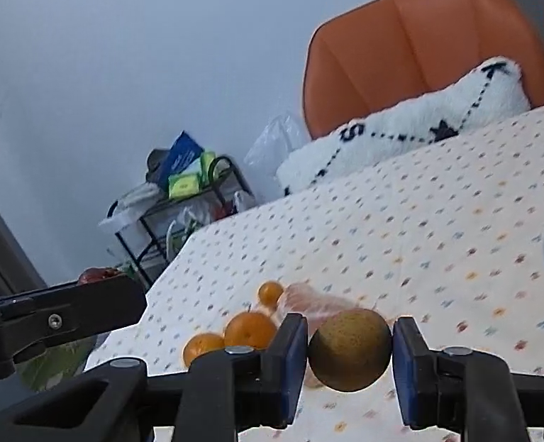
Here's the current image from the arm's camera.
Need depth of pixel (129, 234) from the camera. Measure in m. No need to be exact. 2.4 m
Camera-to-pixel (394, 168) range, in m? No need to be exact. 0.6 m
Is pixel (93, 20) less than 1.7 m away from where the picture was taken? no
Where along the depth axis is pixel (191, 177), counting from the camera, in m? No need to be exact. 2.2 m
Find the distance between pixel (264, 120) and the camera. Measure in m. No need to be exact. 2.1 m
What's nearer the camera in this picture, the brown-green round fruit at (350, 348) or pixel (529, 221)? the brown-green round fruit at (350, 348)
Work out how far pixel (379, 194) is from the camera's viewpoint. Measure in m. No need to be exact. 0.5 m
Say how far the brown-green round fruit at (350, 348) is from pixel (394, 168). Measure in m. No need to be exact. 0.5 m
